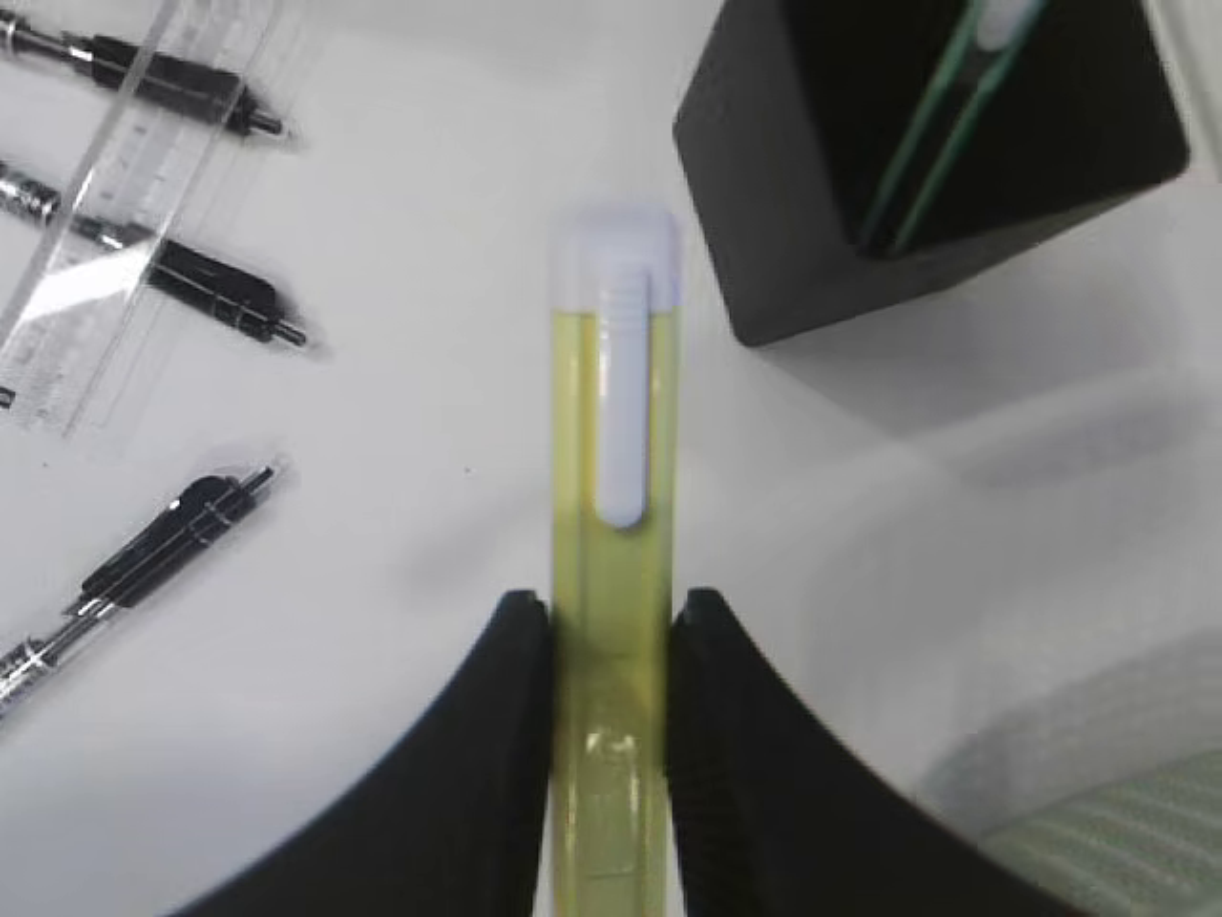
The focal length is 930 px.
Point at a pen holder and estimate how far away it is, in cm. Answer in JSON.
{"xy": [802, 213], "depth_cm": 19.8}
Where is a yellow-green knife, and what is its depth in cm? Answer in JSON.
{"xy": [611, 440], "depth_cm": 10.7}
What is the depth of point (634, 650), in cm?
11.0
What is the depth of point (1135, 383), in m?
0.292
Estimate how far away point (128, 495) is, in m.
0.261
